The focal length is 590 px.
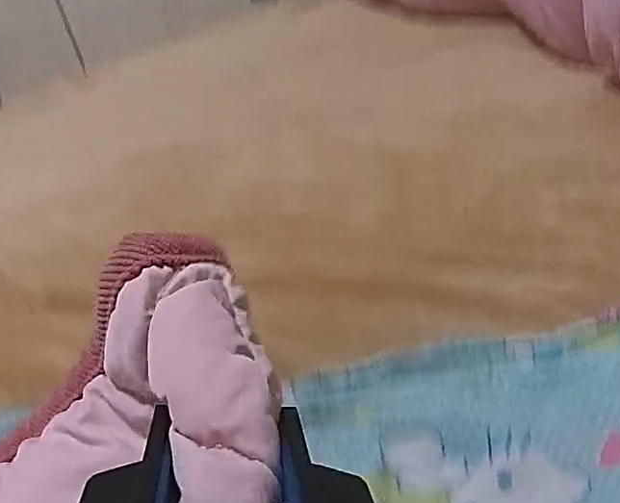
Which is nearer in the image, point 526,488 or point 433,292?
point 526,488

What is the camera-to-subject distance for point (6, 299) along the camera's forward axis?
0.505m

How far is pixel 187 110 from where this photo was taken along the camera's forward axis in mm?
869

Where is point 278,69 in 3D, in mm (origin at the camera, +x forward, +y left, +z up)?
(940, 46, 299)

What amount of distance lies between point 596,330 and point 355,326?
0.510ft

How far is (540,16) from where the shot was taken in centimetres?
73.8

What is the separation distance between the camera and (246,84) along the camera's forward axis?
2.985 ft

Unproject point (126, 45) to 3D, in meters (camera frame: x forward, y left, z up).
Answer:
(2.212, 0.721, 0.846)

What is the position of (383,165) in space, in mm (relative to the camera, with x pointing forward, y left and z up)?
(569, -73, 83)

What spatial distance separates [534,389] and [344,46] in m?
0.804

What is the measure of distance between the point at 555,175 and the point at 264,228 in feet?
0.862

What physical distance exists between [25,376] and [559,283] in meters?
0.391

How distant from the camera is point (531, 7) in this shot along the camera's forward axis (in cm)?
74.9

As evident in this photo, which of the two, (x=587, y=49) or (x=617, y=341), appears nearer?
(x=617, y=341)

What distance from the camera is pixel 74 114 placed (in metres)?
1.047

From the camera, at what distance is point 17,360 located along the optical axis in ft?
1.381

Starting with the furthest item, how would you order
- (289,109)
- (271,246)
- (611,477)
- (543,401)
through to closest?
(289,109)
(271,246)
(543,401)
(611,477)

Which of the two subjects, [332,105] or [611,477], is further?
[332,105]

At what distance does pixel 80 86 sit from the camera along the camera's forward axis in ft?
4.069

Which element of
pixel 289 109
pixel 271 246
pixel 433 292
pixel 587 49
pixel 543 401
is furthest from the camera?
pixel 289 109

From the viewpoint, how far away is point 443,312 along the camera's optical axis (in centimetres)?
37.5

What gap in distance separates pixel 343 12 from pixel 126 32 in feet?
4.293

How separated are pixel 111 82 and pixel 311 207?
32.95 inches
